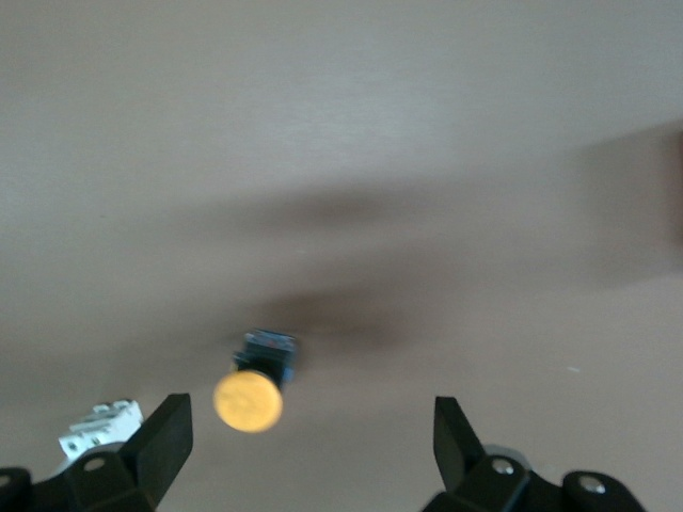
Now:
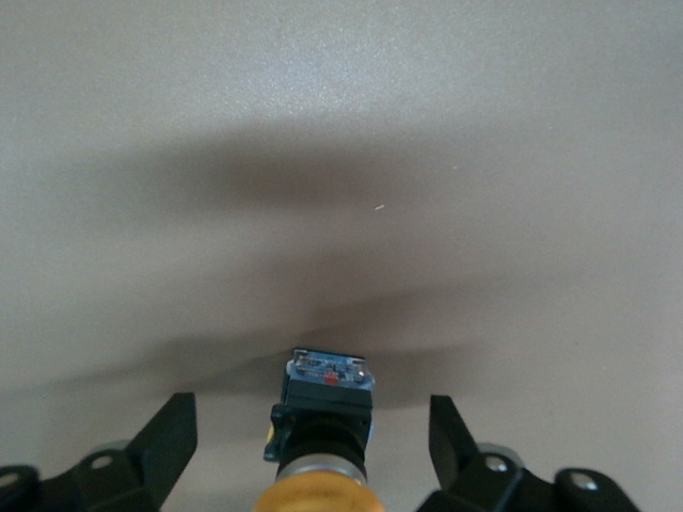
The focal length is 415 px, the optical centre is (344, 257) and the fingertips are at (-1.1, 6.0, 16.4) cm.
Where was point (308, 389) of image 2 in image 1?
[257, 347]
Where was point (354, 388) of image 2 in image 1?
[281, 349]
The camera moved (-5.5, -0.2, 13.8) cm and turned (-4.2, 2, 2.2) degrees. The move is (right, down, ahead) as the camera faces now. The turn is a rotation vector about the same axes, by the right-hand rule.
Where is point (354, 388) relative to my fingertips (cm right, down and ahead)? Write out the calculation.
Match in image 1: (281, 349)
Lens distortion: small
Corrected for the turn = (281, 349) rotated by (4.2, -2, -2.2) degrees = (270, 321)
Disparity in x = 270 − 354 = -84 px
Pixels from centre = 270 − 344 = -74 px
Depth = (focal length × move right − pixels from centre × move ahead) ÷ disparity = (415 × (-5.5) − (-74) × 13.8) ÷ (-84) = (-2282.5 − (-1021.2)) ÷ (-84) = -1261.3 ÷ (-84) = 15.0 cm
Right of the camera = (x − centre x) × depth ÷ focal length = (354 − 344) × 15.0 ÷ 415 = 0.4 cm
Down from the camera = (y − centre y) × depth ÷ focal length = (388 − 257) × 15.0 ÷ 415 = 4.7 cm
Offset = (right, down, depth) − fingertips = (0.4, 4.7, 15.0) − (-1.1, 6.0, 16.4) = (1.5, -1.3, -1.4) cm
Between the fingers? maybe
